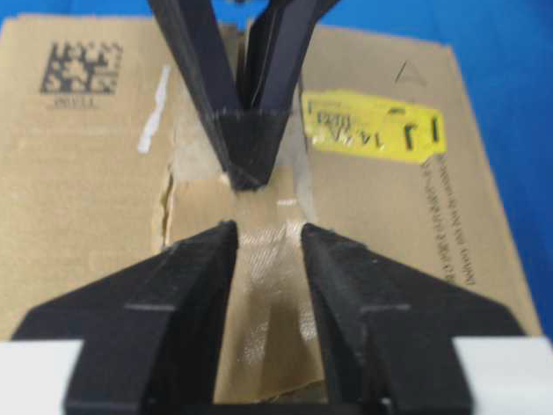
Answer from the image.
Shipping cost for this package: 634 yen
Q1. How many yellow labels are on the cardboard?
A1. One

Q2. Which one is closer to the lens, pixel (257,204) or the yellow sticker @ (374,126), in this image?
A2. pixel (257,204)

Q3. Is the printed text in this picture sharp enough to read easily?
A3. No, the image is soft and low in detail, so most of the small print is hard to read.

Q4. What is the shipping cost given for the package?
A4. 634 yen

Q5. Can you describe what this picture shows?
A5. Dark gripper fingers are over a piece of brown cardboard with a yellow label, a printed square code and strips of tape, and there is a blue surface behind it.

